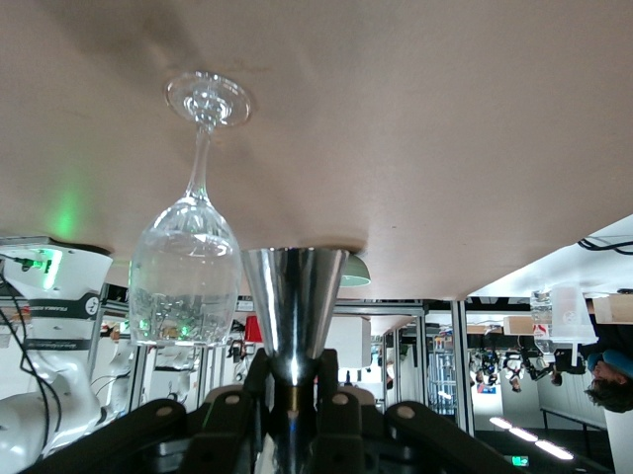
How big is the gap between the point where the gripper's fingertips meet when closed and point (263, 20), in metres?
0.216

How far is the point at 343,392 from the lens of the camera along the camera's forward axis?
12.3 centimetres

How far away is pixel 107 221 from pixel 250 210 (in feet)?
0.854

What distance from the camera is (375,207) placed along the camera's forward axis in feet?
1.794

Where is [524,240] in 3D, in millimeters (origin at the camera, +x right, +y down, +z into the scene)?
(367, -1, 682)

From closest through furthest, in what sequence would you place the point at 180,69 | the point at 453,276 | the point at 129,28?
the point at 129,28, the point at 180,69, the point at 453,276

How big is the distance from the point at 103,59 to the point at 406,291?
114.3cm

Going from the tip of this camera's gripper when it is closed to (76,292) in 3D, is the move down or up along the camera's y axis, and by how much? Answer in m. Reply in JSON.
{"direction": "down", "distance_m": 0.043}

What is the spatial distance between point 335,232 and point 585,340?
2.925 feet

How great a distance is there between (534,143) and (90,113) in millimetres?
414

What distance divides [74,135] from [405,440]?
412 mm

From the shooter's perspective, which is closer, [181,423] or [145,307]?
[181,423]

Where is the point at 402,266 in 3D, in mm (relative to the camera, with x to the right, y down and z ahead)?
(194, 59, 902)

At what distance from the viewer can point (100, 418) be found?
2.859 ft

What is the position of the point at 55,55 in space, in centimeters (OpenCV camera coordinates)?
(-18.9, -13.3, 27.2)

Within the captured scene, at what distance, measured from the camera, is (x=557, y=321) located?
113.2 cm

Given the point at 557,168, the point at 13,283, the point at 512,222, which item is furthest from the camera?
the point at 13,283

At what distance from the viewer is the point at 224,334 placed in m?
0.274

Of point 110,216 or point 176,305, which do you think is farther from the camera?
point 110,216

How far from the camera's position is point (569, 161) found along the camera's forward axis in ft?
1.312

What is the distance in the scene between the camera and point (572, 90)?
0.294 meters

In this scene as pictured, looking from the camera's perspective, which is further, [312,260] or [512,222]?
[512,222]

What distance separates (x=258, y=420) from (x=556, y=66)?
30.0 cm

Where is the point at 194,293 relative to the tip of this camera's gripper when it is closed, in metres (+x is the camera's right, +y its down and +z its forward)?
(-0.074, -0.027, 0.093)

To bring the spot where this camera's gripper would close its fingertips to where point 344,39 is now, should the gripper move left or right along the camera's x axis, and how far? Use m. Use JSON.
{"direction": "right", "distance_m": 0.027}

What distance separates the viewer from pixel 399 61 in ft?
0.884

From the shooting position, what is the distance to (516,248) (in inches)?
28.90
